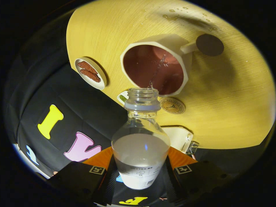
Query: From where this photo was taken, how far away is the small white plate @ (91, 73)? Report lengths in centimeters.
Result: The camera is 35.5 cm from the small white plate @ (91, 73).
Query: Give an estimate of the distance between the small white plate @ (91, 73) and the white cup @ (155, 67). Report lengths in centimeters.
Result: 31.6 cm or so.
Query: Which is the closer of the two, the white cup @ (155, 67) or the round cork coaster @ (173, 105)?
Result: The white cup is closer.
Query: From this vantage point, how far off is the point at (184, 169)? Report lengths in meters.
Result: Looks like 0.059 m.
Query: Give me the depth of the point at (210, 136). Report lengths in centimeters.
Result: Estimated at 33.6 cm.
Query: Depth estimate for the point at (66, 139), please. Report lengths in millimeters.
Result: Looks like 478 mm.
